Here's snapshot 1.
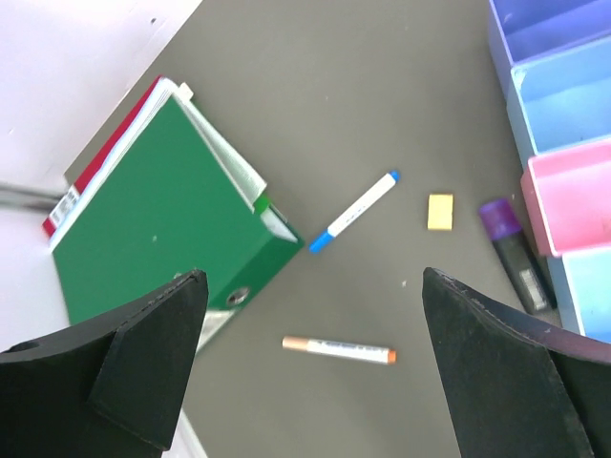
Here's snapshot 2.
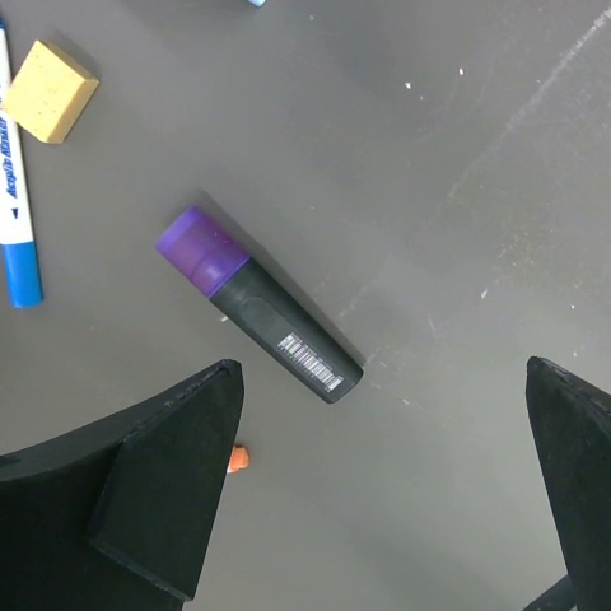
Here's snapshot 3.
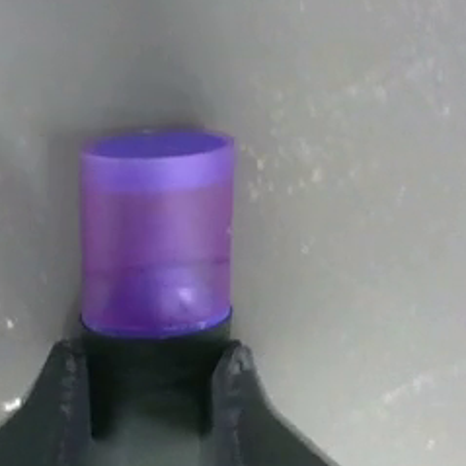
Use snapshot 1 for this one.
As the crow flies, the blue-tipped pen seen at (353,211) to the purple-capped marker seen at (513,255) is 0.157 metres.
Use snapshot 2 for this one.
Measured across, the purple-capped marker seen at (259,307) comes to 0.026 metres.
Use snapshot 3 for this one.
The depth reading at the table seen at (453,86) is 0.131 metres.
